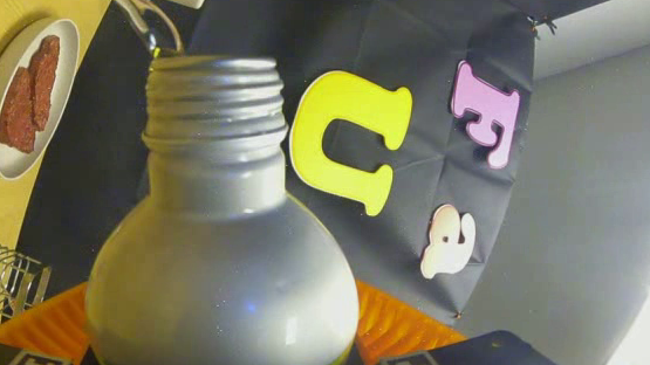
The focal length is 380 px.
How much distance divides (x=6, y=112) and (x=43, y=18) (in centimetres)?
13.5

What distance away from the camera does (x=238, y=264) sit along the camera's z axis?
7.5cm

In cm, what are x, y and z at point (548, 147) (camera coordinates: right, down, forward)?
(131.7, -14.9, 194.8)

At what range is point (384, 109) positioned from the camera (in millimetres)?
919

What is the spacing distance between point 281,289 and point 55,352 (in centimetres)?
6.3

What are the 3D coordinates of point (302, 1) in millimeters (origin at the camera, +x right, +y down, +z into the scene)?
(-32, -466, 785)

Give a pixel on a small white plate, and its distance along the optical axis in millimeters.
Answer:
(28, 97), 298 millimeters

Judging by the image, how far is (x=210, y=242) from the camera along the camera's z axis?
75mm

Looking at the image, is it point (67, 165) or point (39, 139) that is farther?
point (67, 165)

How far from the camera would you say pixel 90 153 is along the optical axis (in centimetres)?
59.6

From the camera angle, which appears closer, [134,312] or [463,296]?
[134,312]

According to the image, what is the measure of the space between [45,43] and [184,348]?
15.64 inches

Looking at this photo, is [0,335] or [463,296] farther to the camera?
[463,296]

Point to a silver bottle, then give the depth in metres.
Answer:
(223,268), 0.073 metres

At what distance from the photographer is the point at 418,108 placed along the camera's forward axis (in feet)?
3.225

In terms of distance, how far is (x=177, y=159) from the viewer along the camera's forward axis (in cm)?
7.3

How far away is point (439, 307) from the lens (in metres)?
1.169

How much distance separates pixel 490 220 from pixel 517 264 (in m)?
0.877

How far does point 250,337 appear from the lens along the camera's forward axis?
7.2 cm
